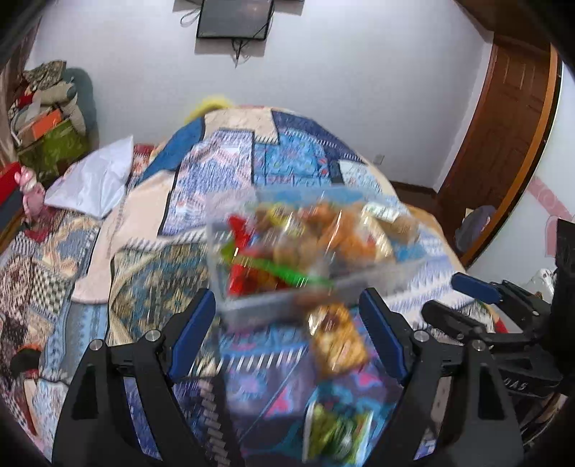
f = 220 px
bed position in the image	<151, 230>
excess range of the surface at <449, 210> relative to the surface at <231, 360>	154.7 cm
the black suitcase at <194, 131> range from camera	no black suitcase visible
